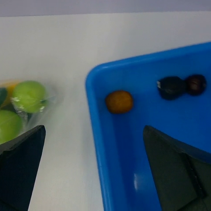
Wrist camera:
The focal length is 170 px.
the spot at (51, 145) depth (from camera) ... 43.6 centimetres.
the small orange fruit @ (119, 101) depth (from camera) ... 40.5 centimetres.
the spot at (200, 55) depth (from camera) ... 36.7 centimetres.
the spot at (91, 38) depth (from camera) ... 51.8 centimetres.
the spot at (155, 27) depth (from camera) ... 51.0 centimetres.
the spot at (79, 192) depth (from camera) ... 39.8 centimetres.
